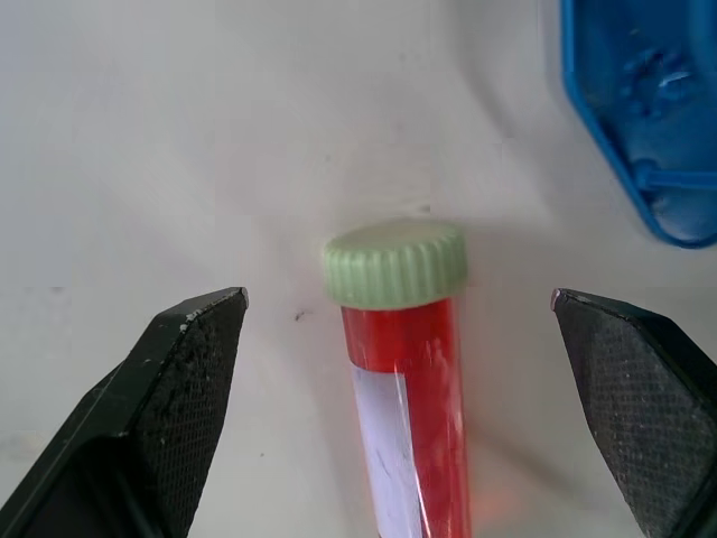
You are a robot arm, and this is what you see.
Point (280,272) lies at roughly 0.119 meters from the camera.
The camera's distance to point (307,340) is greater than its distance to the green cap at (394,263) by 0.026 meters.
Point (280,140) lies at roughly 0.111 meters from the camera.
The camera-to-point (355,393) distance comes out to 0.118 meters.
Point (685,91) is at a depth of 0.101 meters.
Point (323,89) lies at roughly 0.108 meters from the camera.
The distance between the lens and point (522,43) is 0.105 meters.
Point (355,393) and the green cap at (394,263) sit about 0.040 meters from each other.
